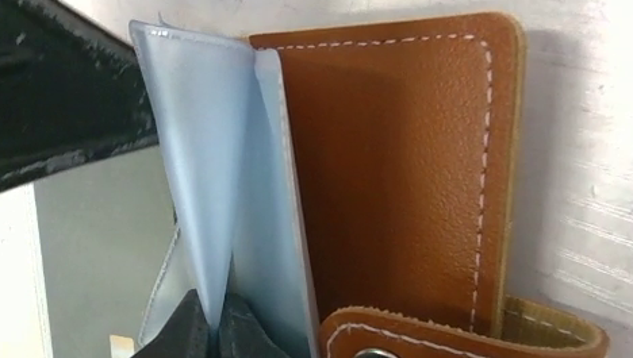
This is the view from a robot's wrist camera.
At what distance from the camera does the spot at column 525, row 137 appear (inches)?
3.8
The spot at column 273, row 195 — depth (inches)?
4.6
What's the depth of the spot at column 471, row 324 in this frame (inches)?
3.7
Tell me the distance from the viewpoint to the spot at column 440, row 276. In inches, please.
3.8
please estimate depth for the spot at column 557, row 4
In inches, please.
3.6
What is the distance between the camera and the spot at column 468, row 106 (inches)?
3.6
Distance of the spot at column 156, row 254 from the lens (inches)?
6.4
